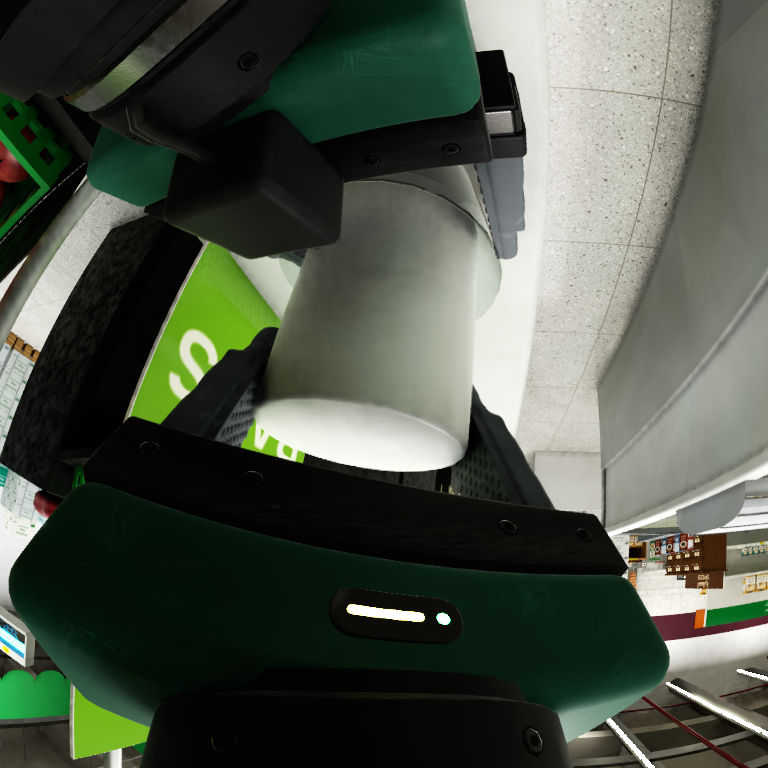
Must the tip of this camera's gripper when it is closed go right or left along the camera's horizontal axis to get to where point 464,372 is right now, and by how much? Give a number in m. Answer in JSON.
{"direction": "right", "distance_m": 0.037}

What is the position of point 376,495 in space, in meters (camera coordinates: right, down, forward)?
(-0.001, 0.021, 0.072)

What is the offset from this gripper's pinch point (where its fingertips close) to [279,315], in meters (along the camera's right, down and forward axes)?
(-0.083, -0.056, 0.150)

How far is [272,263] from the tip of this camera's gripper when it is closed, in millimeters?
141

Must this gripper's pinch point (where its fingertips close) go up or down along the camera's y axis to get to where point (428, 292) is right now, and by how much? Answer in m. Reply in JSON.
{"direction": "up", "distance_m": 0.026}

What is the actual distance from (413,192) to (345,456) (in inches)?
4.48

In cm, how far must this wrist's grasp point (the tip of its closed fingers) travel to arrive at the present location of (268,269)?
14.6

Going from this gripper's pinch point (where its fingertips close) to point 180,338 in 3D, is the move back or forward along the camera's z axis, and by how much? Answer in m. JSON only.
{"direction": "forward", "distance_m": 0.039}

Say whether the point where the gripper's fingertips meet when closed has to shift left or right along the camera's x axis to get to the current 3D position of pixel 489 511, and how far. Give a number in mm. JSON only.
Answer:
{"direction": "right", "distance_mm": 32}

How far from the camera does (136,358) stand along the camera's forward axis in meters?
1.006

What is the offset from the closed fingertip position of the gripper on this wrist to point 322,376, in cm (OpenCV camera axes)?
(-0.8, 0.2, -7.5)

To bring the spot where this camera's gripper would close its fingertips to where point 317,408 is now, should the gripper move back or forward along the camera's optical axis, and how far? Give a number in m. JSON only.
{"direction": "back", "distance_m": 0.070}

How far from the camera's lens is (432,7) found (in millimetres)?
45

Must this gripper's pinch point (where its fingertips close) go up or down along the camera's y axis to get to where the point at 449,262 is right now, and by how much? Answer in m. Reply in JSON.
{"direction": "up", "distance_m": 0.041}

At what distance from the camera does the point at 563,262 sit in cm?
136.0

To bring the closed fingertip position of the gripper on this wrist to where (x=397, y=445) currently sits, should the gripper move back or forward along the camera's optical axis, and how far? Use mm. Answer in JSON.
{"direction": "back", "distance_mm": 49}

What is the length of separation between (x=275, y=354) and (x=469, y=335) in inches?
2.73

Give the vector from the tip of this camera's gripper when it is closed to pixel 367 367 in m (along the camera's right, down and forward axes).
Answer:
(0.005, 0.000, -0.074)

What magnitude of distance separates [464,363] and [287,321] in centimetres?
6.3

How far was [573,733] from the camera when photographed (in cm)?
5.0
